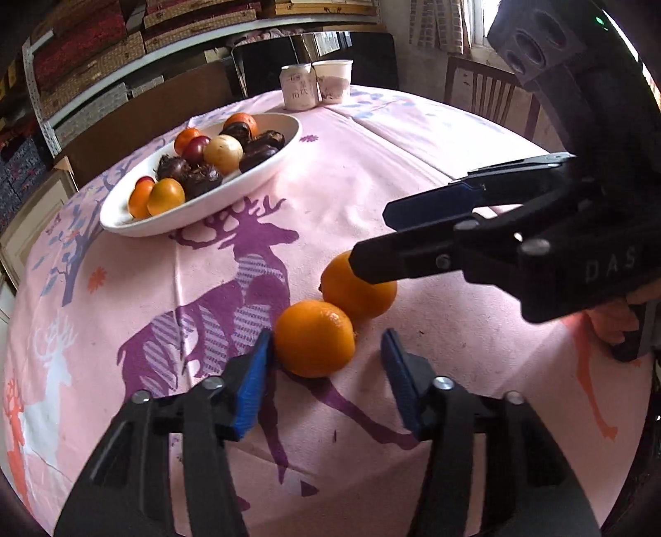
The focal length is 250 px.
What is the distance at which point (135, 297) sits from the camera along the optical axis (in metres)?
0.159

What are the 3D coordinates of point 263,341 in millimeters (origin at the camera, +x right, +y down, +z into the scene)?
(-29, 31, 109)

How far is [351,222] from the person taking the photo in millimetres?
186

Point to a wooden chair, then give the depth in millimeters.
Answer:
(488,91), 557 millimeters

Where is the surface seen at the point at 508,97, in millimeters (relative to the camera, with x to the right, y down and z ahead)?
(593, -571, 519)

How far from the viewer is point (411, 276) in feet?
0.284

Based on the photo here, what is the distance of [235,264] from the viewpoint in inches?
6.71

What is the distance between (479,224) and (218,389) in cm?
9.7

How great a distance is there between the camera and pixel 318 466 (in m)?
0.088

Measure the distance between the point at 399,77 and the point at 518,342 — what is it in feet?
5.551

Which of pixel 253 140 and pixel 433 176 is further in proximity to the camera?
pixel 253 140

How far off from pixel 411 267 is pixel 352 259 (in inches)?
0.98

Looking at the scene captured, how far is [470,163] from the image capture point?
22.9cm

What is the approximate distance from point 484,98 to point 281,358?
3.168 feet

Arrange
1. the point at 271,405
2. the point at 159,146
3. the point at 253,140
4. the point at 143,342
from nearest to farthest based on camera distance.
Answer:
the point at 271,405
the point at 143,342
the point at 253,140
the point at 159,146

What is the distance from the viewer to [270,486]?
0.270 ft

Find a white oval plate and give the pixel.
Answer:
(264, 165)

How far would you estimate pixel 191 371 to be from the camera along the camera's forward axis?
12.2 cm
